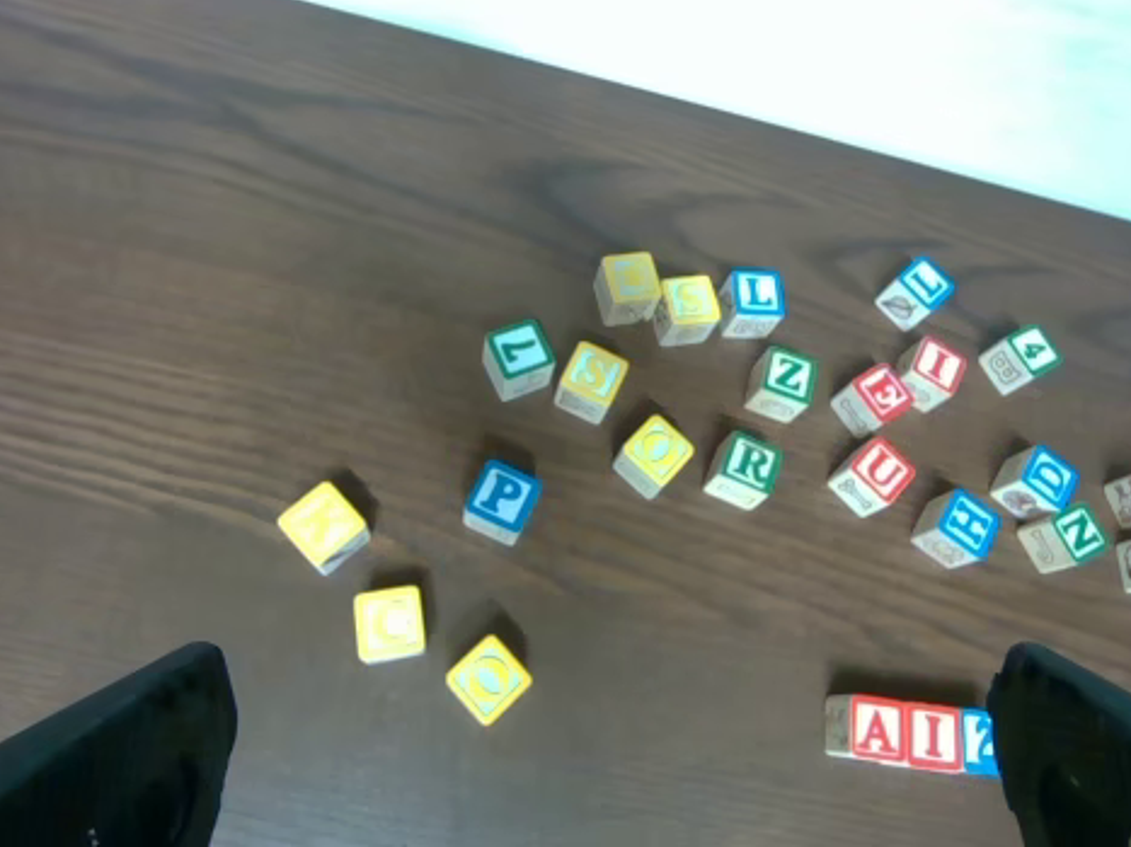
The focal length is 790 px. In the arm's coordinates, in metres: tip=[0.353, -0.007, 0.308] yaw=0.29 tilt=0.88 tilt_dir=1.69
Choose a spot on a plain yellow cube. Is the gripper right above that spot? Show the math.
Plain yellow cube: pixel (388, 608)
Spot straight below the gripper: (468, 731)
Error right in the image ≈ -0.042 m
Error up in the image ≈ 0.052 m
Image right, in the arm's axes = (cos(yaw), sin(yaw)) = (cos(0.29), sin(0.29)) = (0.958, 0.286)
Image up, in the arm's axes = (-sin(yaw), cos(yaw)) = (-0.286, 0.958)
Move = error right × image right + error up × image up = -0.042 × (0.958, 0.286) + 0.052 × (-0.286, 0.958) = (-0.055, 0.038) m
New position = tip + move = (0.353, -0.007) + (-0.055, 0.038) = (0.298, 0.031) m
Distance to move = √((-0.055)² + 0.038²) = 0.067 m
Lined up (within 0.02 m)? 0.067 ≥ 0.02, so no
